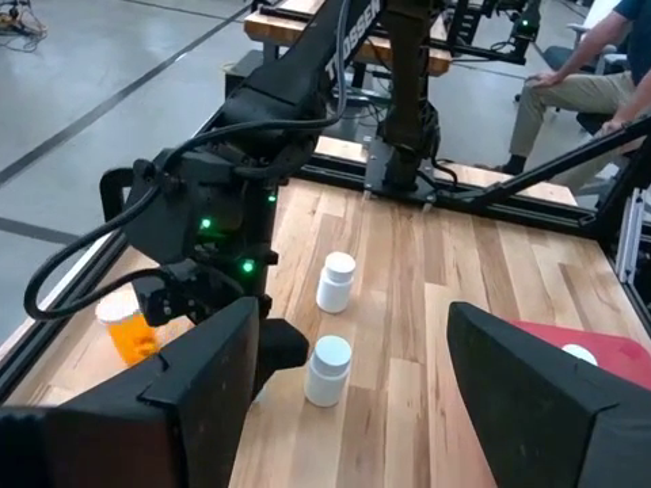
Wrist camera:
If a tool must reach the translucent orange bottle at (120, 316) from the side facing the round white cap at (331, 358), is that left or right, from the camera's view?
right
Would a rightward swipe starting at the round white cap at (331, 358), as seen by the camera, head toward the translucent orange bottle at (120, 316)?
no
